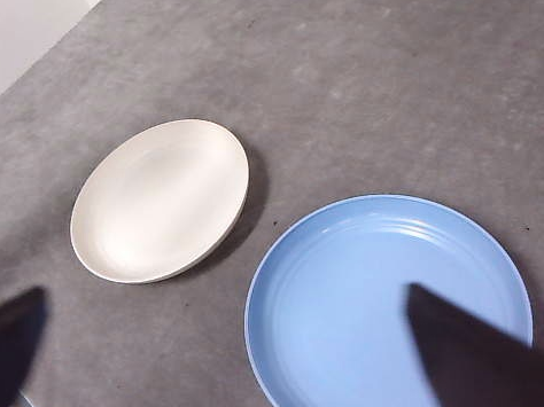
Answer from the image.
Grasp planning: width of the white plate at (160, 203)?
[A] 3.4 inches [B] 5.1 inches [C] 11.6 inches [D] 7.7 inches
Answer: [D] 7.7 inches
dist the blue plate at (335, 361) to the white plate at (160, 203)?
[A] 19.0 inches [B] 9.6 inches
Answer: [B] 9.6 inches
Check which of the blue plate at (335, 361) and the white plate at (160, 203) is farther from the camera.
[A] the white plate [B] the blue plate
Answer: [A] the white plate
